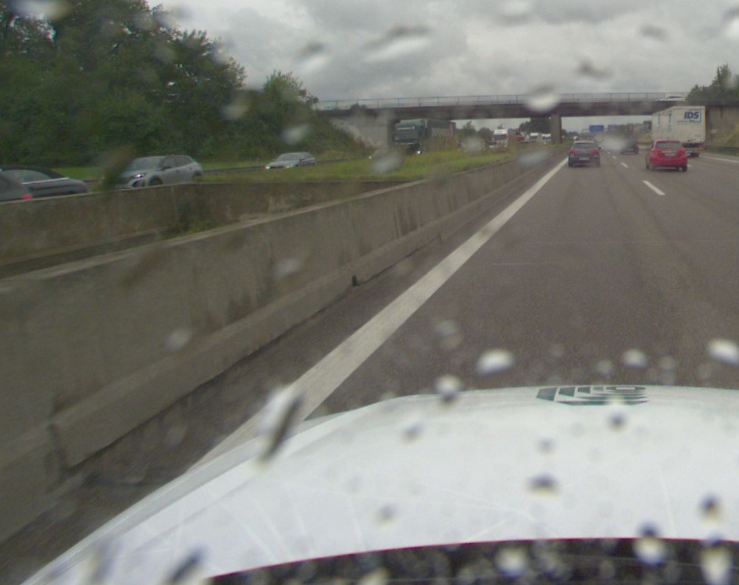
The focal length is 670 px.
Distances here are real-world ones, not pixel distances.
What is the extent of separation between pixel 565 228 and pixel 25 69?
87857mm

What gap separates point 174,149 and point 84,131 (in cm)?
930

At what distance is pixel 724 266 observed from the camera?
724cm

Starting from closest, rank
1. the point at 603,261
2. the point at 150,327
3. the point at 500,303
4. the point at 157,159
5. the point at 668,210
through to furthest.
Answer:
1. the point at 150,327
2. the point at 500,303
3. the point at 603,261
4. the point at 668,210
5. the point at 157,159

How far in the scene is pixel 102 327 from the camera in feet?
13.2

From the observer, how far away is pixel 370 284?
7.43 m

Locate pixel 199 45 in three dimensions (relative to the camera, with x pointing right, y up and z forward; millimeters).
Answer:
(-18715, 27775, 81411)

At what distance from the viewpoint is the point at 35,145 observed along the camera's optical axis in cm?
7768

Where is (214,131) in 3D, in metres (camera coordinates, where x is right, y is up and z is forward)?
(-15.47, 16.84, 76.88)

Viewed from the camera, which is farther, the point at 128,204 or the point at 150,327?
the point at 128,204

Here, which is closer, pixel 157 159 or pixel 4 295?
pixel 4 295

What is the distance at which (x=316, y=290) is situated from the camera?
6189 mm

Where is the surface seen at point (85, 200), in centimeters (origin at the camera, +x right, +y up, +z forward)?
(-344, 126, 1009)

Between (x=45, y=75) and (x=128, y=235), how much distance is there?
8110cm

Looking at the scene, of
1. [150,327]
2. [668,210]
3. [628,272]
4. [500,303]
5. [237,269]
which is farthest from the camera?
[668,210]

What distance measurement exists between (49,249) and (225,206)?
2802mm

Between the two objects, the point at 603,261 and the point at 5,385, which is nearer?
the point at 5,385

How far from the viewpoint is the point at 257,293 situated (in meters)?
5.41

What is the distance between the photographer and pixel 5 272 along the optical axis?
8.85 meters

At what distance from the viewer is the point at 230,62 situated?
3068 inches

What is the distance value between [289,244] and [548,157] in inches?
1303

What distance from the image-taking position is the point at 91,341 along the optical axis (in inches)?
156

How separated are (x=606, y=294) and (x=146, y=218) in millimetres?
7140
